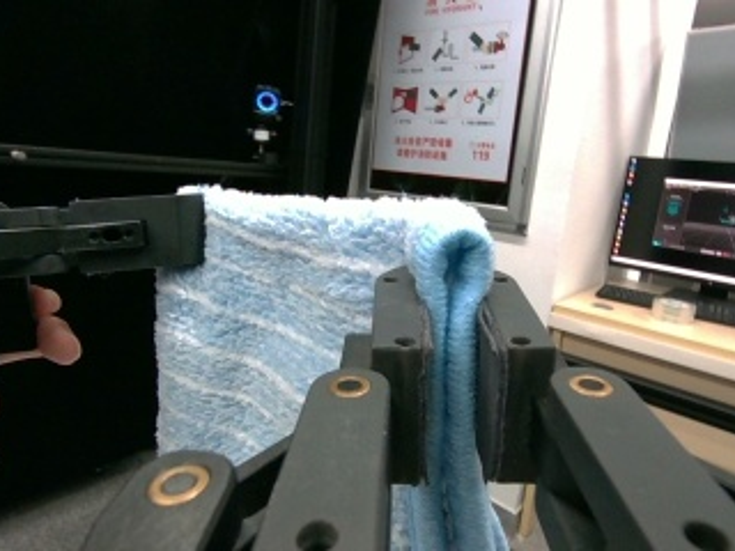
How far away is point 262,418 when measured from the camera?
17.5 centimetres

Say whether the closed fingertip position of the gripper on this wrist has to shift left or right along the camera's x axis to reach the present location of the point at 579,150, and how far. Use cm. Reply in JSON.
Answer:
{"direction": "right", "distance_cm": 53.1}

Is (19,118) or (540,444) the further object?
(19,118)

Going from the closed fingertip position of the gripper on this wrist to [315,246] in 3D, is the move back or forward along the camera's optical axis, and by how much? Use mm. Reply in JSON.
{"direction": "forward", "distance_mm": 33}

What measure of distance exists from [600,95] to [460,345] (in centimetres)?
141.1

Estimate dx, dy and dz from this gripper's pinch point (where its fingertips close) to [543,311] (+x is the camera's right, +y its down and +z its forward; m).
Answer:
(0.465, 0.089, 1.220)

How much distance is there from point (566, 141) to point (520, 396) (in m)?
1.317

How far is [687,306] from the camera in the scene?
1.214 metres

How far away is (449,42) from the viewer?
1.422 m

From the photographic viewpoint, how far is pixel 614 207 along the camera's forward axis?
154.8 cm

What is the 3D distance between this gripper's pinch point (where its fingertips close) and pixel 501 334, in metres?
0.032

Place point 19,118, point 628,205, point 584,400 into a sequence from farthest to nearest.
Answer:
point 628,205 → point 19,118 → point 584,400

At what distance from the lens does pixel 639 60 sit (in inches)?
56.62

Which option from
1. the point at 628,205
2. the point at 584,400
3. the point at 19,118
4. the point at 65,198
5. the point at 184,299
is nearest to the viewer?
the point at 584,400

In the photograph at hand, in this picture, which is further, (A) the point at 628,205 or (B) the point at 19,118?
(A) the point at 628,205

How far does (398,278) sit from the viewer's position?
10.5 cm

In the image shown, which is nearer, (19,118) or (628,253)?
(19,118)

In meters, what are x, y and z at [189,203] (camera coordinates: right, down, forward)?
(-0.059, -0.024, 0.169)

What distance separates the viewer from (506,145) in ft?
4.406

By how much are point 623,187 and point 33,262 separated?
1706mm

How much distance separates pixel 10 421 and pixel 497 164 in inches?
54.74

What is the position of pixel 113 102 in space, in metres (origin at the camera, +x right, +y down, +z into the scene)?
(-0.582, -0.400, 1.180)

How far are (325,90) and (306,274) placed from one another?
1.397 meters

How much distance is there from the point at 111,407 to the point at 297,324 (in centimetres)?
147.4

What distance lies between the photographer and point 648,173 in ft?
4.939

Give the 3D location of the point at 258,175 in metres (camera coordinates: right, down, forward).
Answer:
(-0.314, -0.291, 1.471)

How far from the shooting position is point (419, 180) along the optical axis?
61.14 inches
